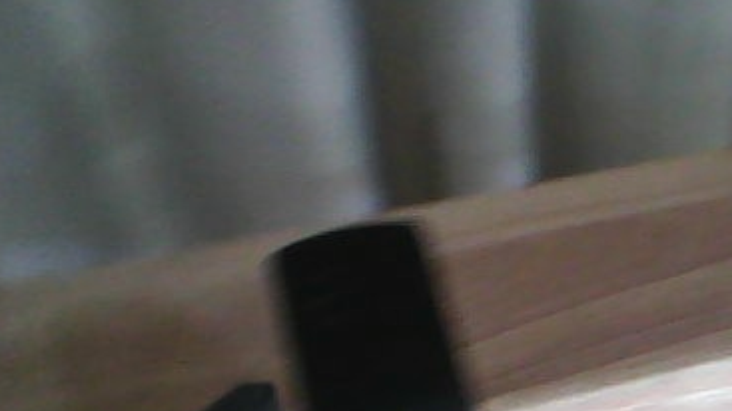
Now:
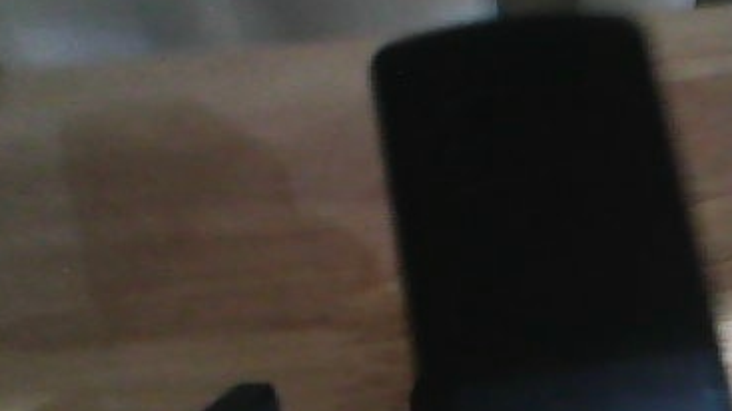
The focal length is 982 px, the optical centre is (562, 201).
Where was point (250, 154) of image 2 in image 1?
[189, 326]
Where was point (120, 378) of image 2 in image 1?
out of view
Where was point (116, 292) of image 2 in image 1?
out of view
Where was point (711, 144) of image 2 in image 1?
[524, 285]
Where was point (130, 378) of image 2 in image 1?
out of view
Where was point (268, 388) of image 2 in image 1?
on the gripper
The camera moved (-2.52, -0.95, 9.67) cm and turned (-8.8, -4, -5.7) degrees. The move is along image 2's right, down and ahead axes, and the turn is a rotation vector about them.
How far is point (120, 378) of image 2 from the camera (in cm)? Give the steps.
In image 1: out of view, so can't triangulate
Estimated depth ≈ 19.2 cm
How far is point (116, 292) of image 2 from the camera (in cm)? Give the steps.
In image 1: out of view, so can't triangulate
Estimated depth ≈ 20.4 cm
